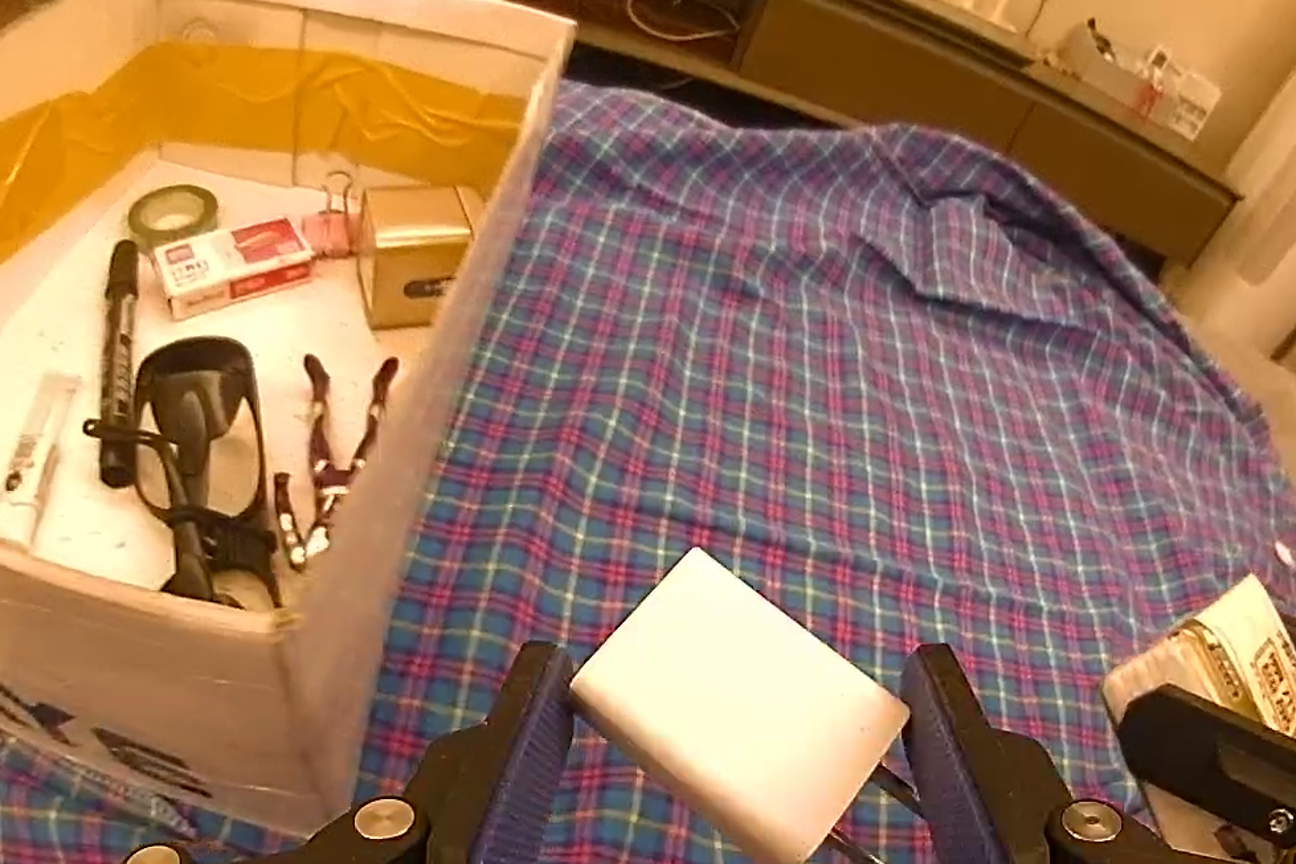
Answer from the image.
### If you guide a person facing the camera toward the tape roll by clock directions, with 12 straight ahead, is it closer to 9 o'clock or 3 o'clock?
3 o'clock

### If a robot asked for the item further right, in the camera's view, chose wrongly, which did it take, the tape roll or the white charger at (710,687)?
the tape roll

### Would swinging the camera left bring the cardboard box at (164,84) closer to the middle of the image?
yes

### In a depth image where larger numbers mean farther from the camera, which would have the larger value, the tape roll or the white charger?
the tape roll

